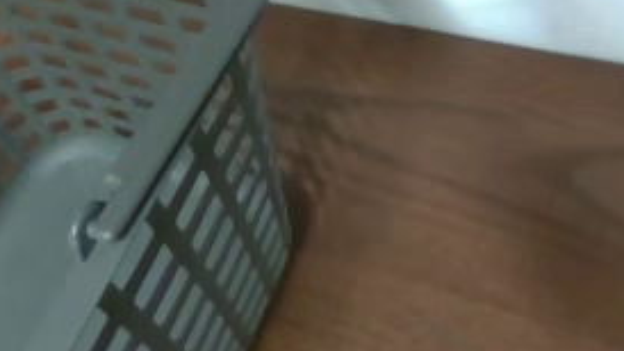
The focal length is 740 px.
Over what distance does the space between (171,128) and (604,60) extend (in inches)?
16.12

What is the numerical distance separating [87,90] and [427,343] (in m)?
0.288

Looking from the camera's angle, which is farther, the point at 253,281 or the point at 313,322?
the point at 313,322

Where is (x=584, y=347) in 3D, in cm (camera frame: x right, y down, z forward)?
(16.5, 10.4, 45.9)

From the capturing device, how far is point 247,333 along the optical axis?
44.0 centimetres

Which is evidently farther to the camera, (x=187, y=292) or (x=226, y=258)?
(x=226, y=258)

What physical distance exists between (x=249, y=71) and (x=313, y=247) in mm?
224

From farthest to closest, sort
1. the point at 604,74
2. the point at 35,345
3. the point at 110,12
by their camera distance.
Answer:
the point at 604,74, the point at 110,12, the point at 35,345

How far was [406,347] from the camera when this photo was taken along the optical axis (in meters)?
0.480

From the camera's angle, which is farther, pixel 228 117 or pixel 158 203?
pixel 228 117

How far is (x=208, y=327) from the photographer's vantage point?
37.0cm

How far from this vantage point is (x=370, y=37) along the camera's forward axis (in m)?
0.611

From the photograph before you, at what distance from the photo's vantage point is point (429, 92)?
573mm

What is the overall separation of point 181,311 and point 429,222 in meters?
0.235

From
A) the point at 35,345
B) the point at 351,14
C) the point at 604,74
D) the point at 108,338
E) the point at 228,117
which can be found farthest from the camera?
the point at 351,14

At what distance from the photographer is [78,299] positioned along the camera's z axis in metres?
0.234

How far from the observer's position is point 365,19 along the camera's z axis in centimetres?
62.3

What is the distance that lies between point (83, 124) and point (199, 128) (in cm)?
29.6

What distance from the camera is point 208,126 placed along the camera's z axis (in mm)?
305

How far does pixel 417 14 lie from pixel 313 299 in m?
0.245

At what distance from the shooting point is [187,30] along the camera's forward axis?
39.5 cm

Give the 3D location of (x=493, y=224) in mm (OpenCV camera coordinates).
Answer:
(122, 33, 509)

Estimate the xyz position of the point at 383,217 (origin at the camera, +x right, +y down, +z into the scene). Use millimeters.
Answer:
(50, 29, 528)
